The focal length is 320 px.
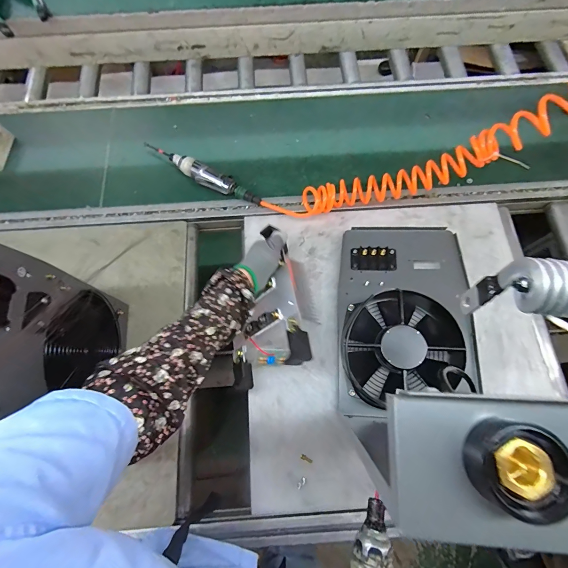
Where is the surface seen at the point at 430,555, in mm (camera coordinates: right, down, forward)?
(531, 980, 1148)

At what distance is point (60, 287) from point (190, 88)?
2.365 feet

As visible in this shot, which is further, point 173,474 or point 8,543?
point 173,474

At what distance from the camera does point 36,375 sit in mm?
405

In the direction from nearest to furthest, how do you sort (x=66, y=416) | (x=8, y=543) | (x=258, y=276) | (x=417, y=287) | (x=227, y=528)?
(x=8, y=543), (x=66, y=416), (x=258, y=276), (x=227, y=528), (x=417, y=287)

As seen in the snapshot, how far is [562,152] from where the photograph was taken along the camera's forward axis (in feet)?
2.604

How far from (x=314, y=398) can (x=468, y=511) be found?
47.9cm

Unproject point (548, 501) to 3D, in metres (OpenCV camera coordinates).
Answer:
(0.109, 0.090, 0.131)

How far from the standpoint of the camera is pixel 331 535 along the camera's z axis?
0.551 m

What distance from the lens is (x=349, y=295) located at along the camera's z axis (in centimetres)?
66.0

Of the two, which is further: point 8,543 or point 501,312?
point 501,312

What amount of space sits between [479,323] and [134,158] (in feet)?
2.898

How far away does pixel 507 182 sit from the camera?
0.755 m

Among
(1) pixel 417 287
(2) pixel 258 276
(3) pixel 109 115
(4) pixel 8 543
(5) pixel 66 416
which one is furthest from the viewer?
(3) pixel 109 115

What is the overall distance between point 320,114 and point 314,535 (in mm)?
918

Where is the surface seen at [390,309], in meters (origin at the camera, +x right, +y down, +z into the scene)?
(0.212, 0.050, 0.634)

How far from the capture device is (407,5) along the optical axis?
0.383 metres

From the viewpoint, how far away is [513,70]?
2.938 ft

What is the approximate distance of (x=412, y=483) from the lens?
15.4 centimetres

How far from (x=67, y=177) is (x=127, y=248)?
1.004 feet

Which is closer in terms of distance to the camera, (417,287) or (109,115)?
(417,287)

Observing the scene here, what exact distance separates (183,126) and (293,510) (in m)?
0.892

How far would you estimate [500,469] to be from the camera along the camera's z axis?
0.445 ft
